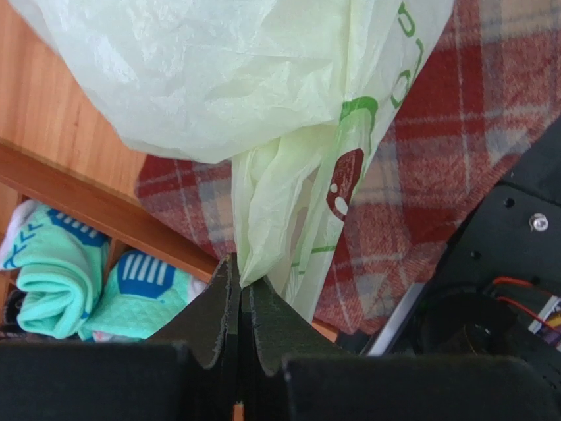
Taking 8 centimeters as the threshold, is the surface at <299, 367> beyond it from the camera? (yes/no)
No.
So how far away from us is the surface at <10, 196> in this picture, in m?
0.370
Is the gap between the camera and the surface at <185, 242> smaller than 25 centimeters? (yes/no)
No.
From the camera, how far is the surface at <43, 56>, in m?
0.325
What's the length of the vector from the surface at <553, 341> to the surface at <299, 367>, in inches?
13.4
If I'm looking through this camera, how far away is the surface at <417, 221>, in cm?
26.9
